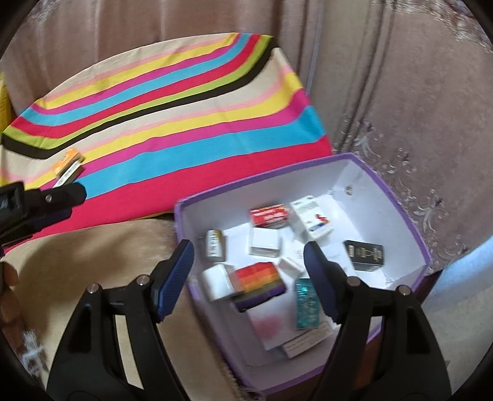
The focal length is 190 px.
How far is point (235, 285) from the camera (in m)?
0.213
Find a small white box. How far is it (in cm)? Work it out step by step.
Pixel: (264, 241)
Opposite edges: (249, 240), (280, 244)
Size in pixels = √((280 − 249)² + (244 − 240)²) = 31 px
Physical size ≈ 4.8 cm
Distance from the camera = focal length × physical size / size in pixels = 190 × 4.8 / 31 = 29.4 cm
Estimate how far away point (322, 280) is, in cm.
8.0
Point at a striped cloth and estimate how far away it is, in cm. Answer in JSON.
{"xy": [166, 121], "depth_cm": 35.6}
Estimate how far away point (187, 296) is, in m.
0.152
